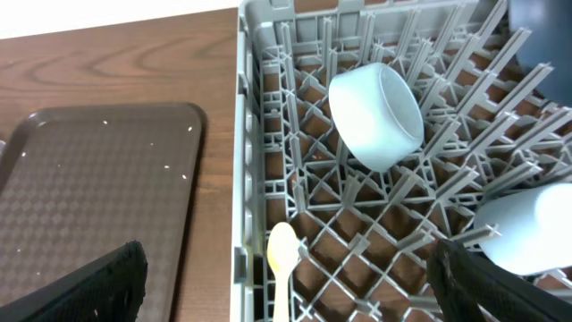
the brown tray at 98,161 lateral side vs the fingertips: left
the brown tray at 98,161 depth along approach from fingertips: 29.9 cm
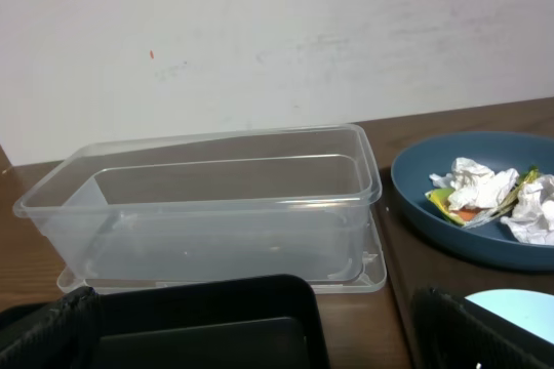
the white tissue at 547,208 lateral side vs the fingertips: right
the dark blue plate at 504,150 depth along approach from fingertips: 29.0 cm
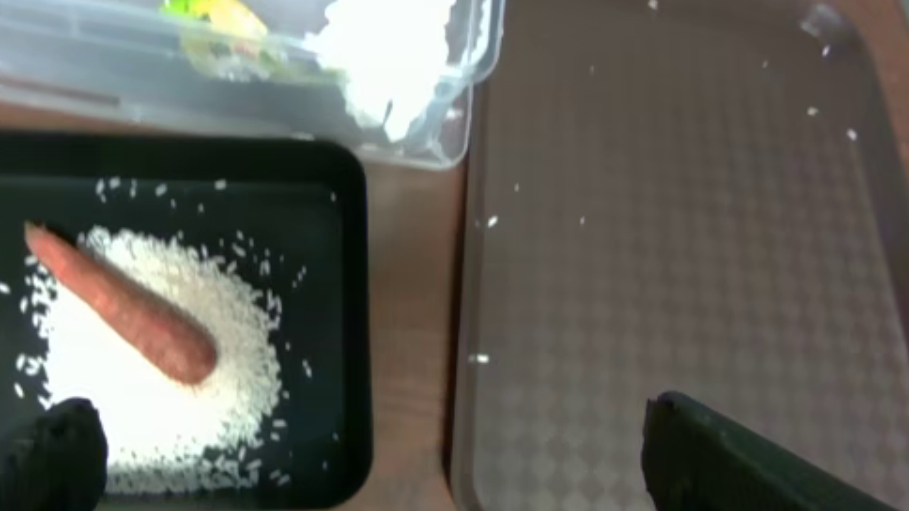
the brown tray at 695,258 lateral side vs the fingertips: right
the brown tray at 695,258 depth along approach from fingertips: 25.8 cm
